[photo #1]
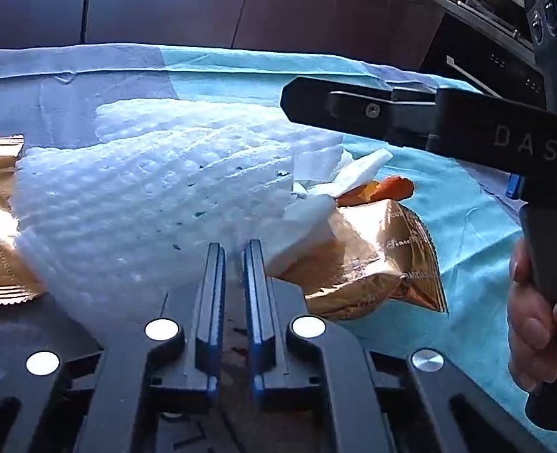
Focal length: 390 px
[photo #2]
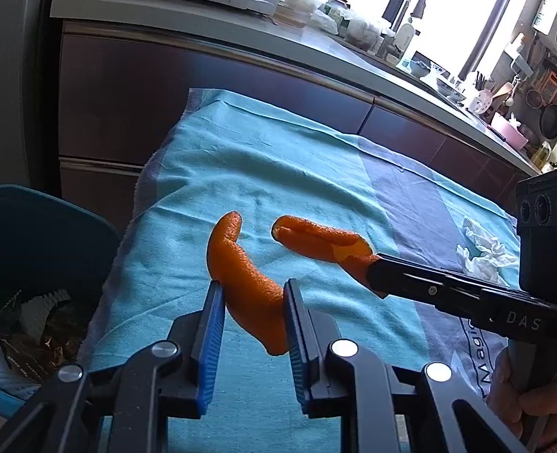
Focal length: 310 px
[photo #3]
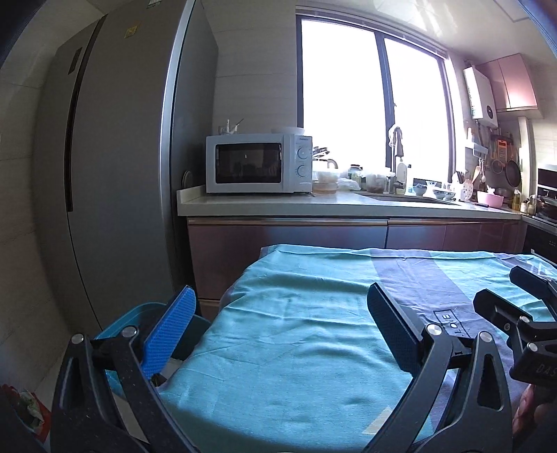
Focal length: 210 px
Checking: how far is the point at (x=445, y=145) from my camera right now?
Approx. 53.1 in.
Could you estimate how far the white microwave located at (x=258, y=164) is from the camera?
Approx. 33.5 in.
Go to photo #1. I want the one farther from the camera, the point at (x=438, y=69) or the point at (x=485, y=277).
The point at (x=438, y=69).
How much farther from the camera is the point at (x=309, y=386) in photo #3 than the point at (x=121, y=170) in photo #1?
0.8 in.
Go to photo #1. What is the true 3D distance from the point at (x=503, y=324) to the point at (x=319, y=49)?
Approx. 36.7 in.
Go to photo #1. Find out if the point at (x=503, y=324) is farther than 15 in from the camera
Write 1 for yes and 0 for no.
0
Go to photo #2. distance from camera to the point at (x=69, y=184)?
Approx. 25.1 in.
